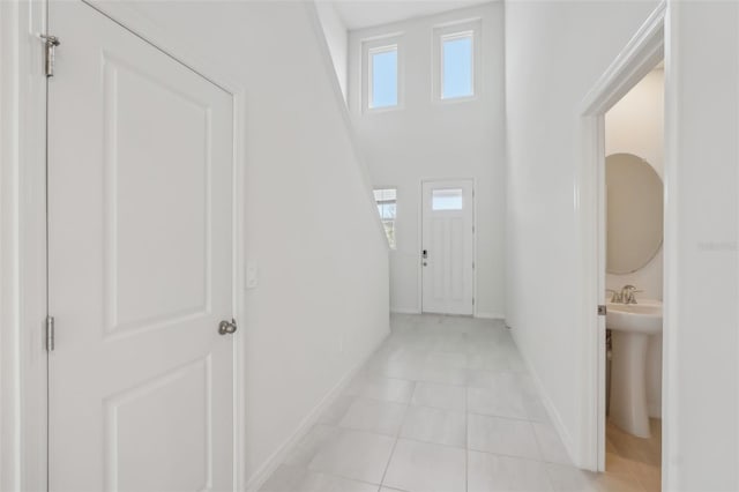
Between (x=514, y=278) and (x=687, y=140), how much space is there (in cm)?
346

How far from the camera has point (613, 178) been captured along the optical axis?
248 cm

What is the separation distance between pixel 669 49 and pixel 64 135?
68.2 inches

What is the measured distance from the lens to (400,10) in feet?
17.9

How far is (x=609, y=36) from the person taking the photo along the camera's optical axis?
1449mm

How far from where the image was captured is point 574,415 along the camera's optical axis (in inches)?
72.0

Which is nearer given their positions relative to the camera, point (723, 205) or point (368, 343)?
point (723, 205)

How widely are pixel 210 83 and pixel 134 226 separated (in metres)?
0.69

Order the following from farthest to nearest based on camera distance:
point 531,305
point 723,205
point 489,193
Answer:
point 489,193 > point 531,305 > point 723,205

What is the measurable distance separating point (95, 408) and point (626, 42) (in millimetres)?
2244

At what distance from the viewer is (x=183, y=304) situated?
121 centimetres

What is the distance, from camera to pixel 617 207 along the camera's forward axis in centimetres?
250

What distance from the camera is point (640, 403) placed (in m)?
2.08

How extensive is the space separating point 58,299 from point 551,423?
2657 mm

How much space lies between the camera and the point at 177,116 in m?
1.17

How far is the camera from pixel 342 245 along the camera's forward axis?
276cm

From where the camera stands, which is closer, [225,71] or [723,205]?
[723,205]

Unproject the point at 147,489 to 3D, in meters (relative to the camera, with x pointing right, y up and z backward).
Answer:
(-0.74, -0.81, -1.09)

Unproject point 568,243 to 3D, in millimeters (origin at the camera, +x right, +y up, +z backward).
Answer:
(1195, 17, -1952)

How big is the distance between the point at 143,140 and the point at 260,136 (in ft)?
2.22

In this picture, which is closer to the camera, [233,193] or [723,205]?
[723,205]

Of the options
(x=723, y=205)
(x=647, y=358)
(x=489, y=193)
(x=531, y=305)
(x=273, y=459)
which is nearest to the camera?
(x=723, y=205)

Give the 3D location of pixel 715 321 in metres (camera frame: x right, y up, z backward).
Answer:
(0.88, -0.19, -0.83)
